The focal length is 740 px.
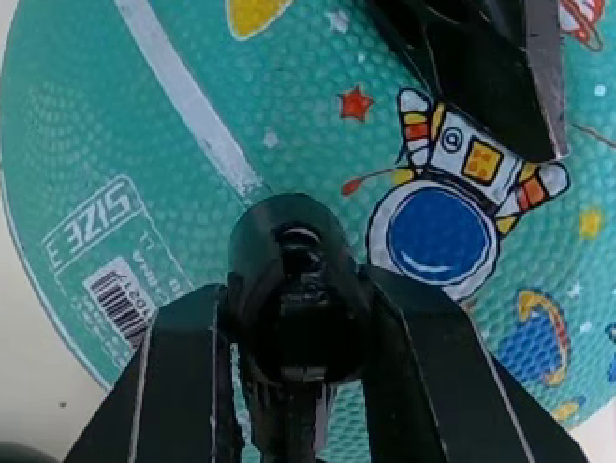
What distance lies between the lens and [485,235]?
11.4 centimetres

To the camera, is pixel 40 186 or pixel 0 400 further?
pixel 0 400

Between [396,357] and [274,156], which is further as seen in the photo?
[274,156]

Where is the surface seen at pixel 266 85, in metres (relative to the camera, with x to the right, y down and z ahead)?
(-0.006, -0.022, 0.111)

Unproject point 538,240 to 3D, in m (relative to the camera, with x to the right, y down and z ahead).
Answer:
(0.034, 0.002, 0.116)

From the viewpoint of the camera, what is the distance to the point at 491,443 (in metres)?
0.07

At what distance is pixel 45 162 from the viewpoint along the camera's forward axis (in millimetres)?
127

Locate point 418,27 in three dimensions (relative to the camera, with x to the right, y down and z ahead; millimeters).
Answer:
(15, -28, 105)

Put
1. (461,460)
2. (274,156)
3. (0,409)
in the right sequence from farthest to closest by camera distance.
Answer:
(0,409)
(274,156)
(461,460)

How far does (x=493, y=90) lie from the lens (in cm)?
10.5

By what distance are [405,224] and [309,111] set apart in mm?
22

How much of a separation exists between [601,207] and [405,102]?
0.04 metres

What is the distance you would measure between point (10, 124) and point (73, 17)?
0.03 meters

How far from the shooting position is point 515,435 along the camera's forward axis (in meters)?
0.07

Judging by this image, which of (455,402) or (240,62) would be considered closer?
(455,402)

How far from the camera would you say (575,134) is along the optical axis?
0.11 meters

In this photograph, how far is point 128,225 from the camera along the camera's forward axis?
0.393 ft

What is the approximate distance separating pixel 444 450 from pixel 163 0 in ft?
0.27

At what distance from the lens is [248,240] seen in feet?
0.33

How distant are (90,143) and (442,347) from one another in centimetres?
7.1

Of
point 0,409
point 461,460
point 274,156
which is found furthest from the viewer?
point 0,409

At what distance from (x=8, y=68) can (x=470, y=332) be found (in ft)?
0.34

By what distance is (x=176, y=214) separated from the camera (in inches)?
4.57
